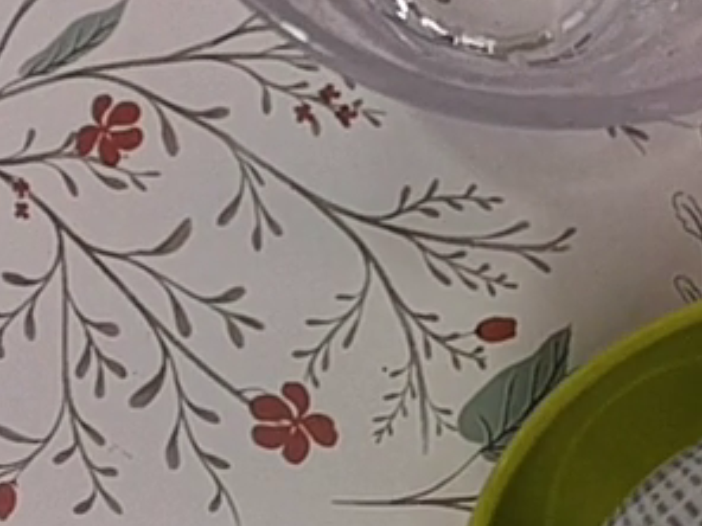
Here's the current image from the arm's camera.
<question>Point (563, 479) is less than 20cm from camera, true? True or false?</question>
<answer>true</answer>
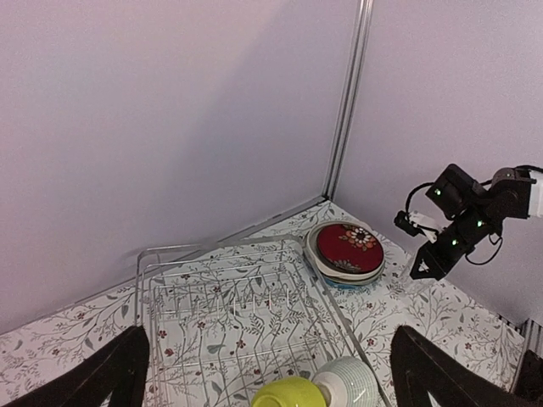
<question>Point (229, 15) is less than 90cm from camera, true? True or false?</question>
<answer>true</answer>
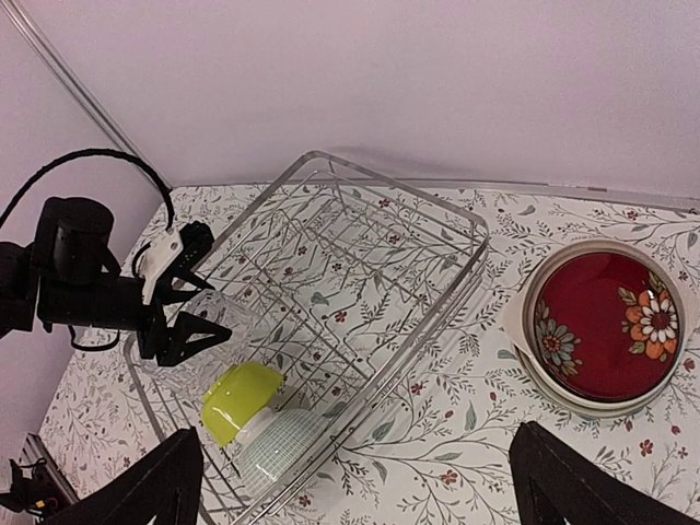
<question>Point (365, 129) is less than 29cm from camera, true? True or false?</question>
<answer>false</answer>
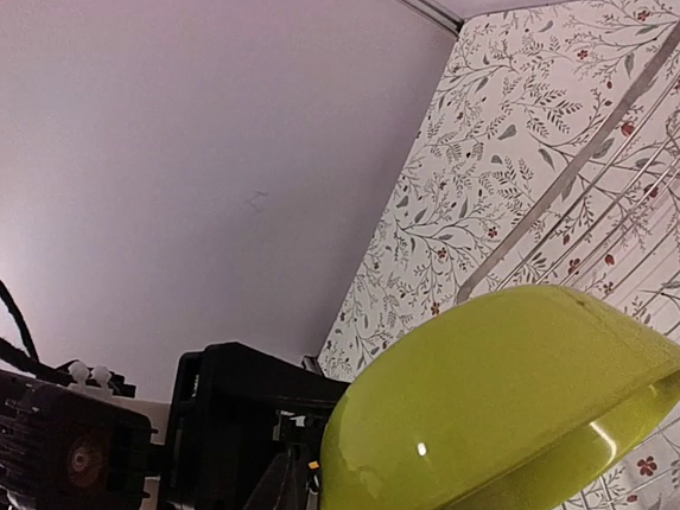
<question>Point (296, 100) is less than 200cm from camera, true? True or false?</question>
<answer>true</answer>
